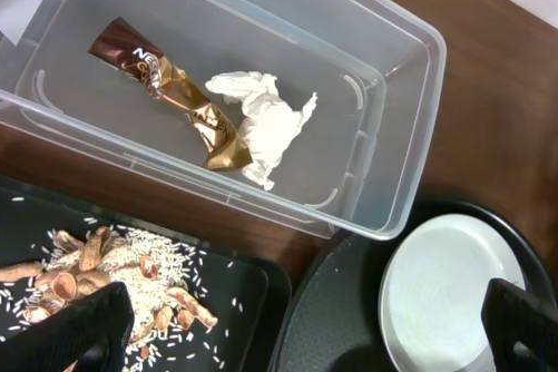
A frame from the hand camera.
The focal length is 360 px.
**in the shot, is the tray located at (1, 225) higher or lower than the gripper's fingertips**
Higher

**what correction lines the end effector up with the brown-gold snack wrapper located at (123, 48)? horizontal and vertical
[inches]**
5.6 inches left, 1.4 inches up

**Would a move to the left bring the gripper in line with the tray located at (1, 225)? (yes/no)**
Yes

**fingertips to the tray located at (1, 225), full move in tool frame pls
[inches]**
9.0 inches left, 3.2 inches down, 5.9 inches forward

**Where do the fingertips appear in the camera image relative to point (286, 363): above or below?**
Above

